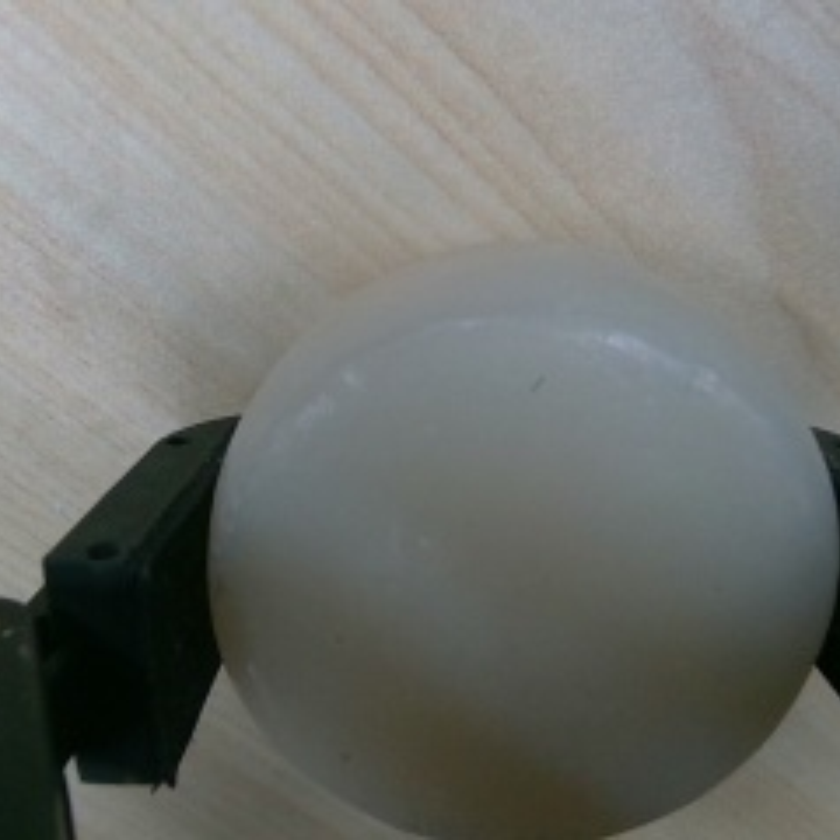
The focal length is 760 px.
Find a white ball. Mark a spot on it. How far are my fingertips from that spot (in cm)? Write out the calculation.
Where the fingertips would meet: pixel (496, 463), depth ~ 11.2 cm
White ball: pixel (526, 533), depth ~ 7.2 cm
Forward = object depth - fingertip depth = 7.2 - 11.2 = -4.0 cm
Right of the fingertips ~ 0.0 cm
Down from the fingertips ~ 0.4 cm
Total distance = sqrt(forward**2 + right**2 + down**2) = sqrt((-4.0)**2 + 0.0**2 + 0.4**2) = 4.0 cm
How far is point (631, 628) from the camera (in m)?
0.074
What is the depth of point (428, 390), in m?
0.068
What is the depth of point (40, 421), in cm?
10.7
